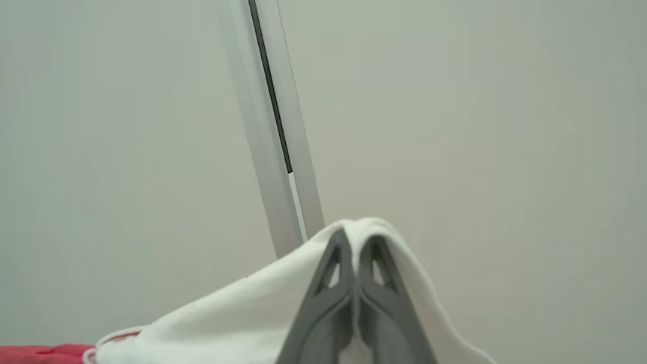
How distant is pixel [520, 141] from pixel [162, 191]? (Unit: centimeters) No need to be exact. 49
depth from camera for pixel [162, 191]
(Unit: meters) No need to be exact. 0.57
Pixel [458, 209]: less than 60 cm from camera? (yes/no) yes
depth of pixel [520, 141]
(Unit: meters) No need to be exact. 0.38
